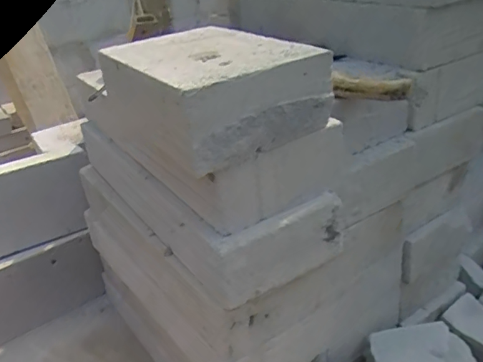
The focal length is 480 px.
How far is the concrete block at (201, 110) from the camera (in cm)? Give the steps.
Opposite edges: (111, 105), (332, 56)
Physical size: about 30.9 cm
Size in pixels = sqrt((332 - 111)^2 + (105 - 56)^2) = 226 px
Depth = focal length * physical size / size in pixels = 480 * 30.9 / 226 = 65.6 cm
